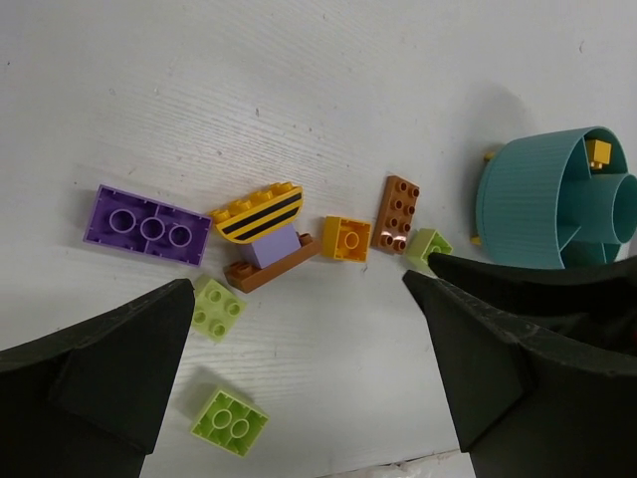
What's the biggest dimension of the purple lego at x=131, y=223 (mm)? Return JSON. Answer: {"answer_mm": 62}
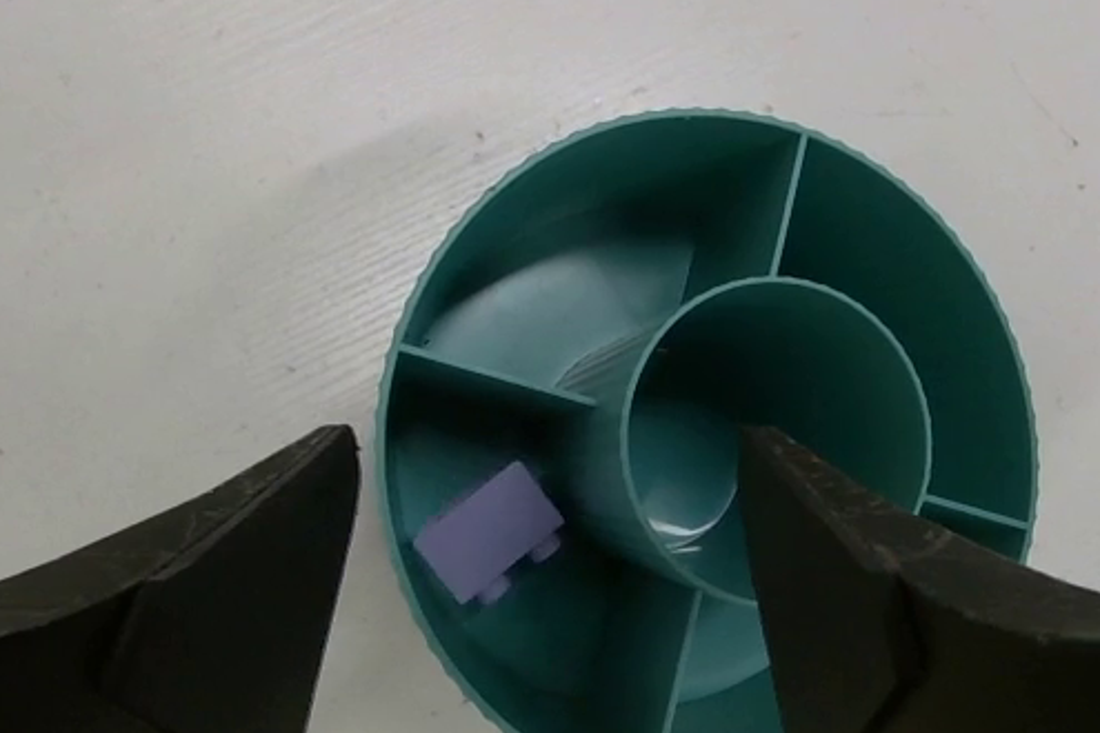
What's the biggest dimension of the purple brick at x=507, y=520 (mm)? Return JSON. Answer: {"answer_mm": 31}
